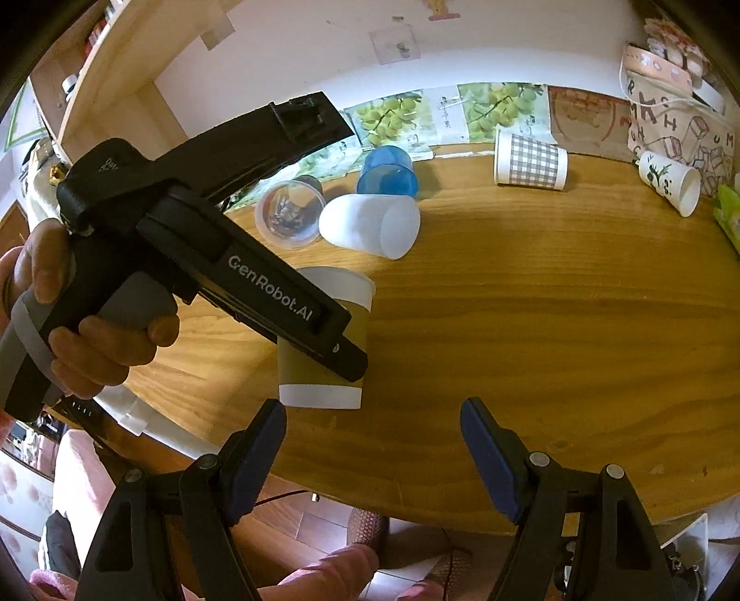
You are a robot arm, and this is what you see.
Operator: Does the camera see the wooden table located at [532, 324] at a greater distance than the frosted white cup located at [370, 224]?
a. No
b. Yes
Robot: a. No
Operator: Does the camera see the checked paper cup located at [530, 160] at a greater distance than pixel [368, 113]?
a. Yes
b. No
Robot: b. No
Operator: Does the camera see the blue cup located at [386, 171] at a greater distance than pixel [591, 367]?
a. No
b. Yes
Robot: b. Yes
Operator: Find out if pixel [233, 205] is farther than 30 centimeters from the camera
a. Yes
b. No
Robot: a. Yes
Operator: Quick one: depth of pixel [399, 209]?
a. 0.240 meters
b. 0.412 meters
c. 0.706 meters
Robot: a. 0.240 meters
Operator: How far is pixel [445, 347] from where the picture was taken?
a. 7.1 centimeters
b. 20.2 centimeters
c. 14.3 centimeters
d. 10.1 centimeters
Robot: b. 20.2 centimeters
